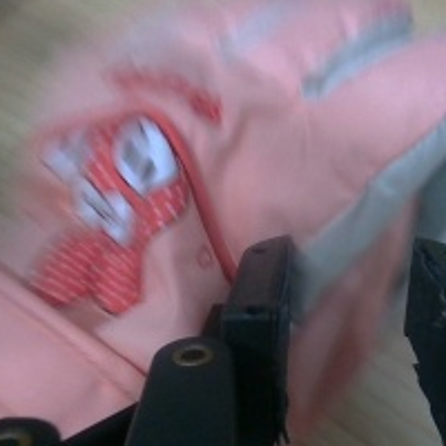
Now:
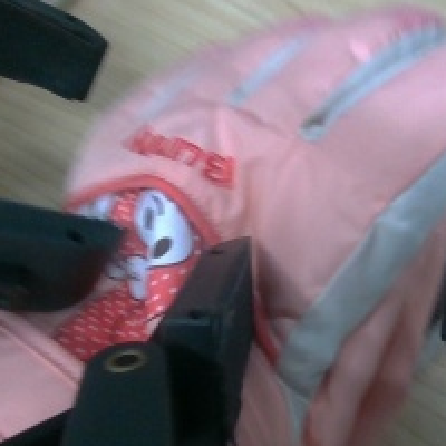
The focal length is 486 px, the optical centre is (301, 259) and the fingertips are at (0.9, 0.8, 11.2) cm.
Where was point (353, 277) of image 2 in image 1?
[342, 232]
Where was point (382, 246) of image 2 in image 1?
[370, 207]
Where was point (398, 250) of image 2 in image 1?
[381, 213]
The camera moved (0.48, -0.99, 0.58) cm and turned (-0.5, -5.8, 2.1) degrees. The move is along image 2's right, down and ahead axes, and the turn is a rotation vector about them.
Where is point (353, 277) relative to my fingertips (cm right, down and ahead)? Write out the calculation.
Same point in image 1: (342, 232)
Lens distortion: small
Corrected for the turn = (342, 232) rotated by (0.5, 5.8, -2.1) degrees = (391, 225)
Disparity in y = 225 - 277 = -52 px
Pixels from centre = 225 - 259 = -34 px
Depth = (focal length × move down - pixels from centre × move ahead) / disparity = (486 × (-0.99) - (-34) × 0.58) / (-52) = (-481.14 - (-19.72)) / (-52) = -461.42 / (-52) = 8.9 cm
Right of the camera = (x - centre x) × depth / focal length = (353 - 301) × 8.9 / 486 = 1.0 cm
Down from the camera = (y - centre y) × depth / focal length = (277 - 259) × 8.9 / 486 = 0.3 cm
From the fingertips = (right, down, depth) - fingertips = (1.0, 0.3, 8.9) - (0.9, 0.8, 11.2) = (0.1, -0.5, -2.3) cm
If I closed now, would that point be between the fingertips? maybe
